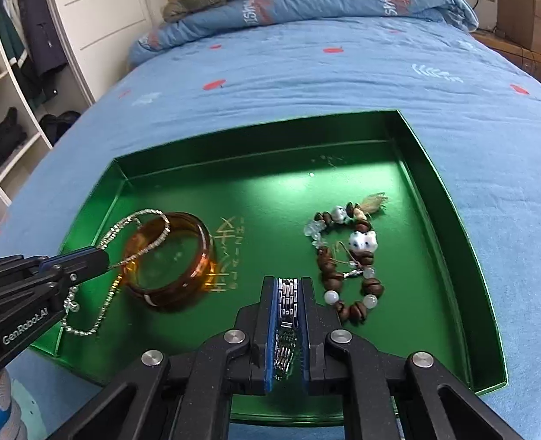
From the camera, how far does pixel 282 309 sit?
112 millimetres

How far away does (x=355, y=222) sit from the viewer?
0.534 ft

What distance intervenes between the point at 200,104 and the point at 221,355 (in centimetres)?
39.0

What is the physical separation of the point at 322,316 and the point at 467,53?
2.282 feet

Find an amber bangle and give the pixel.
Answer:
[199,248]

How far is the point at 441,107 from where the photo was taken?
0.841 feet

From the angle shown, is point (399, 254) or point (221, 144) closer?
point (399, 254)

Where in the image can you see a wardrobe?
(22,49)

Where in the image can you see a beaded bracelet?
(350, 261)

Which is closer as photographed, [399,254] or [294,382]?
[294,382]

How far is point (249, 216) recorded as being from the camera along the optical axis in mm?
200

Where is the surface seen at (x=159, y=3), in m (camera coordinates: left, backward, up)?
(0.775, -1.217, 1.428)

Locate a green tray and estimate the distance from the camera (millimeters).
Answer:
(237,179), 231 millimeters

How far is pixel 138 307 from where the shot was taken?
16.6 cm

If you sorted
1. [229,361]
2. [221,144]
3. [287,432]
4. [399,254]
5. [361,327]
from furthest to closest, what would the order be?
1. [221,144]
2. [399,254]
3. [361,327]
4. [287,432]
5. [229,361]

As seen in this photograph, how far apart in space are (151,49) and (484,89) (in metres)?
1.251

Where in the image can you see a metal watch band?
(288, 309)

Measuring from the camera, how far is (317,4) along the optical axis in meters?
0.748

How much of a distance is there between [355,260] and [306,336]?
7.9cm

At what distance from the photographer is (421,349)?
0.366 ft

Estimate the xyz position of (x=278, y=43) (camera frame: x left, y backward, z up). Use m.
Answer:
(-0.013, -0.565, 0.442)

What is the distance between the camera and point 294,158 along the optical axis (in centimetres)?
23.1

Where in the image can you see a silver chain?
(167, 229)
